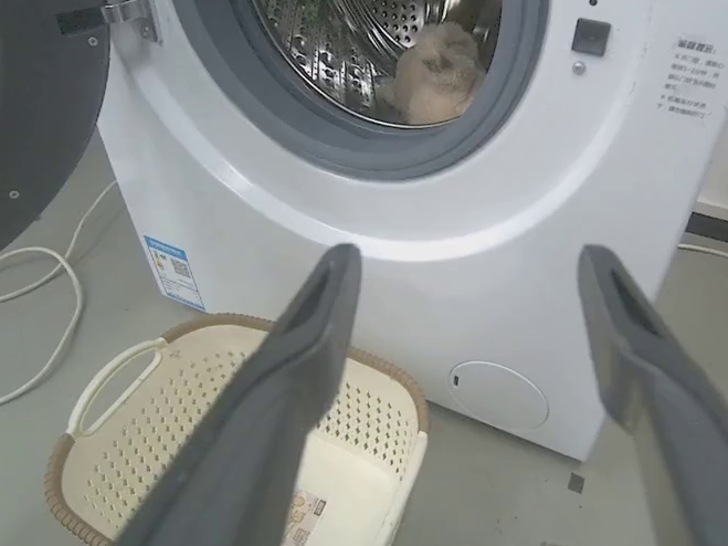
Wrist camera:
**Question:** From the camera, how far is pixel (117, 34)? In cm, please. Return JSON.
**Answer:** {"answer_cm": 54.3}

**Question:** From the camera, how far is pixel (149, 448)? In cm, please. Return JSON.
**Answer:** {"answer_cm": 61.5}

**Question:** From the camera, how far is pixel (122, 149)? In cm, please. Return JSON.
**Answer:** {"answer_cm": 64.8}

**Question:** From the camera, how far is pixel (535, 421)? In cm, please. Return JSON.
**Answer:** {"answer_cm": 58.6}

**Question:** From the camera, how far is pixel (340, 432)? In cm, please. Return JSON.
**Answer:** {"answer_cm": 64.8}

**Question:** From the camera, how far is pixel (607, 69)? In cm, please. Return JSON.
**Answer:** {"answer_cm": 33.7}

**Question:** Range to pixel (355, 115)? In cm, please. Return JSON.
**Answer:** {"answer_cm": 58.3}

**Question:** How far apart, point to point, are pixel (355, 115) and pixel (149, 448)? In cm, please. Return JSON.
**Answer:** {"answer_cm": 40.9}

